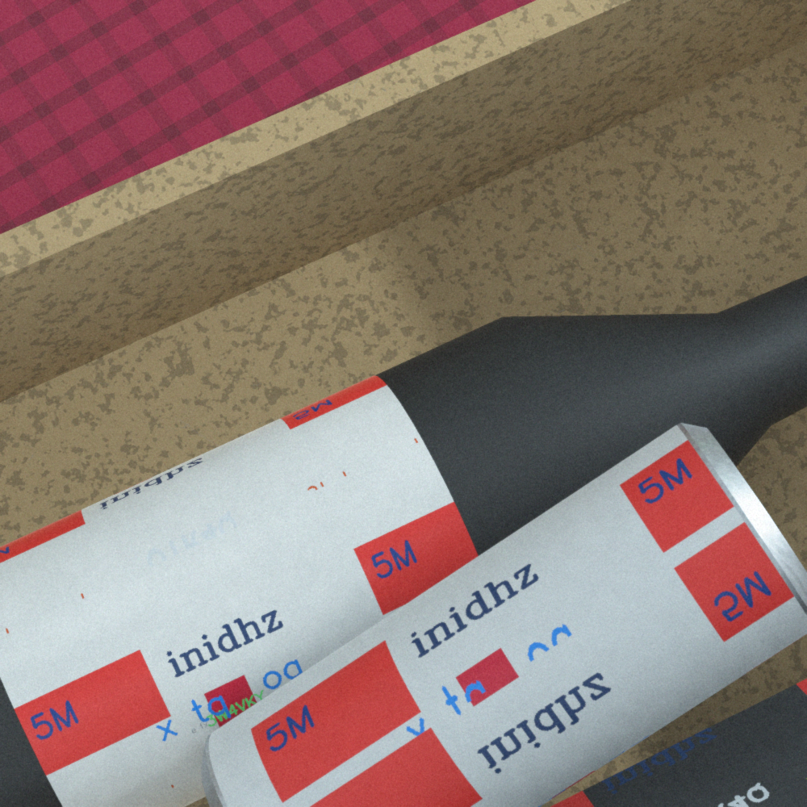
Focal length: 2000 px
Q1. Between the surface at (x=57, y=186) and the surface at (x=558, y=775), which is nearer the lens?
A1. surface at (x=558, y=775)

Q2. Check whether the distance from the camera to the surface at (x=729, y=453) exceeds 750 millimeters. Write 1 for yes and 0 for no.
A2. 0

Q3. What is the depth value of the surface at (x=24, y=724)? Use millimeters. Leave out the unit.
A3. 449

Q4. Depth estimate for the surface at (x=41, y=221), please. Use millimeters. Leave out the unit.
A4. 492

